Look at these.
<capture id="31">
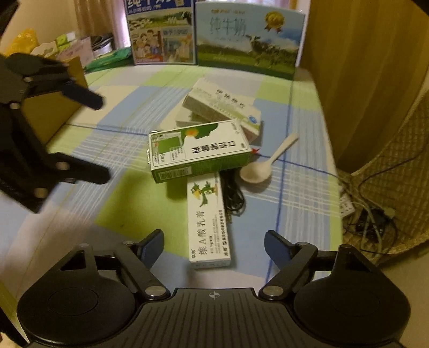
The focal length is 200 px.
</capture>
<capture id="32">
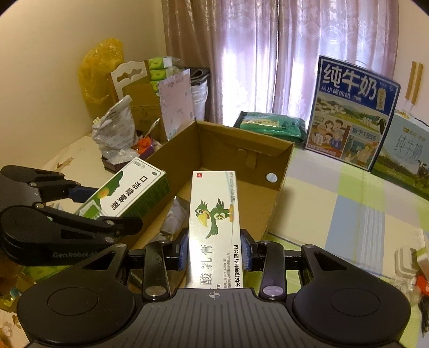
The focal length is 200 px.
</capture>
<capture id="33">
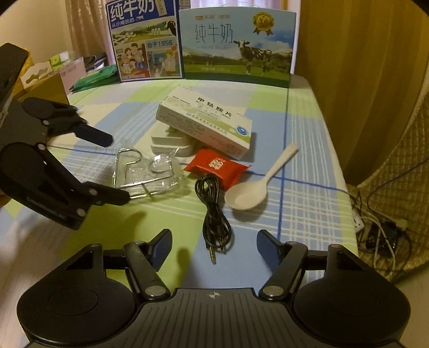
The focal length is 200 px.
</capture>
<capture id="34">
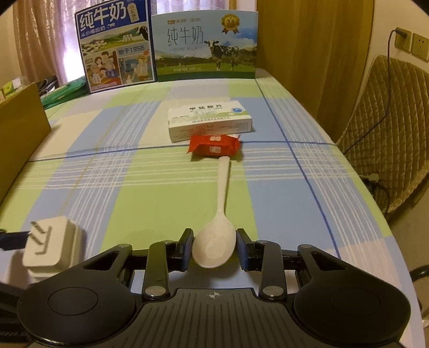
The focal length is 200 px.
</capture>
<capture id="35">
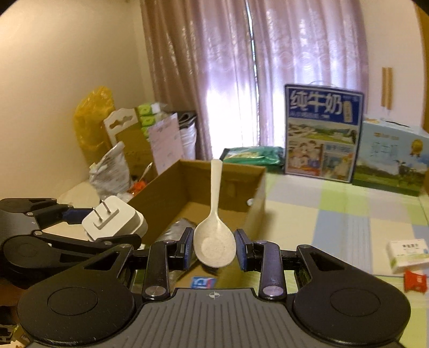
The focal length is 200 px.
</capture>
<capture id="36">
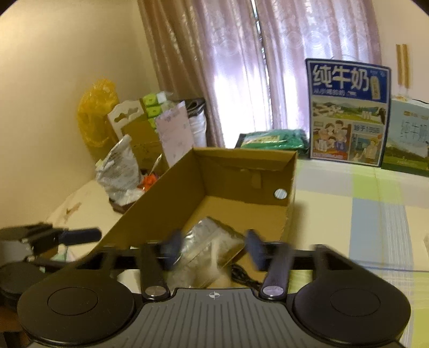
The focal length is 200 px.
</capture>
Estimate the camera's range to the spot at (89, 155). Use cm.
about 136.5 cm
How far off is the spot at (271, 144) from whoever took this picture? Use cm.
about 54.3 cm
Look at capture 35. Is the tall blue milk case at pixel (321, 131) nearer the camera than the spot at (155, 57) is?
yep
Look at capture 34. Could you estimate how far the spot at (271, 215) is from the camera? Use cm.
about 19.4 cm
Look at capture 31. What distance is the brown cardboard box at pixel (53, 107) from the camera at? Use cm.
about 32.2 cm
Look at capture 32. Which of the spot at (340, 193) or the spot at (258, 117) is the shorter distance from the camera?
the spot at (340, 193)
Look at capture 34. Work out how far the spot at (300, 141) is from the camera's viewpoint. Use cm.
about 28.6 cm
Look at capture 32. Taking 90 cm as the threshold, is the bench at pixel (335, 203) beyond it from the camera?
nope
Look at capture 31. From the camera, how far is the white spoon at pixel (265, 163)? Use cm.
about 28.5 cm
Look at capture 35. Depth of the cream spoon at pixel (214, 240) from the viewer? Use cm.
about 14.4 cm
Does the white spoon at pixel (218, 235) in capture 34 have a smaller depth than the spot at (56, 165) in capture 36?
yep
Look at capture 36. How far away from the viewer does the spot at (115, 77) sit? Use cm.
about 138.8 cm
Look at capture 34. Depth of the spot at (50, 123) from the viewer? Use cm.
about 38.3 cm
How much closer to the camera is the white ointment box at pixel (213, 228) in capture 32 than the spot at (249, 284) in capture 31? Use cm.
5.7 cm
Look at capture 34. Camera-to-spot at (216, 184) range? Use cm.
about 22.6 cm
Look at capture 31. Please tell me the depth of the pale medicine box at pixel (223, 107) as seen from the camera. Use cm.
about 28.5 cm
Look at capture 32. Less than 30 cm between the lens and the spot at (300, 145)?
nope
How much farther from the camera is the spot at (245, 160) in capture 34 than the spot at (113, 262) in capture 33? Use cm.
17.4 cm
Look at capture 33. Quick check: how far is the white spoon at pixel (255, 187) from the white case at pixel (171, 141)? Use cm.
about 12.4 cm
